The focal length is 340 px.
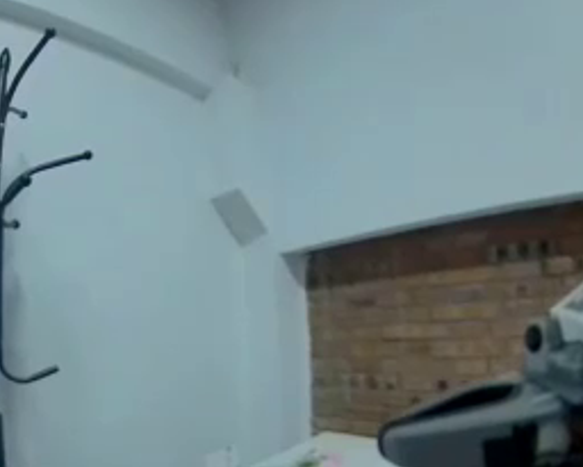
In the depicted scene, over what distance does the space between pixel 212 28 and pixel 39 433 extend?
71.17 inches

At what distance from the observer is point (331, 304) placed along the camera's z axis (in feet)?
4.543

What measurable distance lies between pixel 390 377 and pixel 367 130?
83.4 centimetres

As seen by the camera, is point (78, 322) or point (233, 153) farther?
point (233, 153)

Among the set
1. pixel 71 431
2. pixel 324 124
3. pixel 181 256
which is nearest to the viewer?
pixel 71 431

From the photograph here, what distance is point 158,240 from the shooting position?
1.051 meters

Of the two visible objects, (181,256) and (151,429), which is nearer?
(151,429)

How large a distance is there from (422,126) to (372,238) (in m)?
0.418

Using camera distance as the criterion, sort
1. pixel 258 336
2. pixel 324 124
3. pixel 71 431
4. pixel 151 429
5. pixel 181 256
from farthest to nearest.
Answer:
pixel 324 124 → pixel 258 336 → pixel 181 256 → pixel 151 429 → pixel 71 431

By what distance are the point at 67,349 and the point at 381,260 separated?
1.093 metres

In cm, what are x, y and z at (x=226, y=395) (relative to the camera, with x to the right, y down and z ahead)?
(-20.2, 57.3, 113.4)

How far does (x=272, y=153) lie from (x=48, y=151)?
86.4 cm

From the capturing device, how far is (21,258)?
0.658 metres

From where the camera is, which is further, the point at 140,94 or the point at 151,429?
the point at 140,94

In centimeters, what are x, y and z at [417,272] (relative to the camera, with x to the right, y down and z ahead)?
(43.6, 11.8, 125.6)

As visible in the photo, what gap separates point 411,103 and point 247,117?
1.941 ft

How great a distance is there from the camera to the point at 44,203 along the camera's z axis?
29.59 inches

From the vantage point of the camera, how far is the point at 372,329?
1.284 metres

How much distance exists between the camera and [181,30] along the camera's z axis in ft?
4.561

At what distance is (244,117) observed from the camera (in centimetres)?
140.4

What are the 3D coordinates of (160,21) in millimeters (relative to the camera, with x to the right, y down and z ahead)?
(-440, -882, 1297)

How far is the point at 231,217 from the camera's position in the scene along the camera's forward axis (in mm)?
1343

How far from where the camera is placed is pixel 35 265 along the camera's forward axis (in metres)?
0.683
